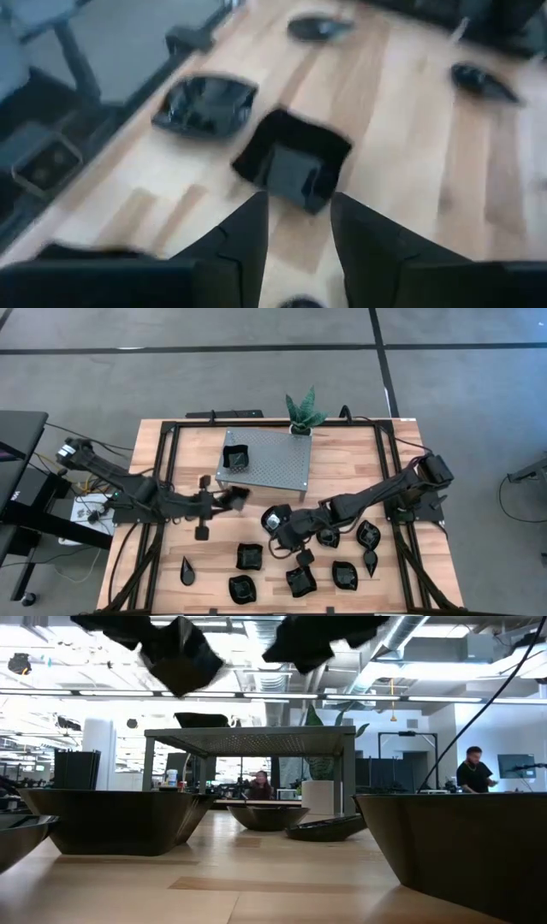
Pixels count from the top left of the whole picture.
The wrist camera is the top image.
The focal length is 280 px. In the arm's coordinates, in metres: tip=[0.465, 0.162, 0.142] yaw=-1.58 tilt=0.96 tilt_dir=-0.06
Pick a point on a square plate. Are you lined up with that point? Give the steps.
Square plate: at (295, 163)
Going straight down, the gripper lands at: (275, 275)
Gap right in the picture ≈ 0.016 m
Gap up in the picture ≈ 0.097 m
Picture right, in the arm's axes = (cos(yaw), sin(yaw)) = (cos(-1.58), sin(-1.58)) = (-0.009, -1.000)
Picture up, in the arm's axes = (-sin(yaw), cos(yaw)) = (1.000, -0.009)
Move = gap right × picture right + gap up × picture up = 0.016 × (-0.009, -1.000) + 0.097 × (1.000, -0.009) = (0.097, -0.017) m
Target = tip + move = (0.465, 0.162) + (0.097, -0.017) = (0.562, 0.145) m
Length of the move = √(0.097² + (-0.017)²) = 0.098 m
Lined up (within 0.02 m)? 0.098 ≥ 0.02, so no
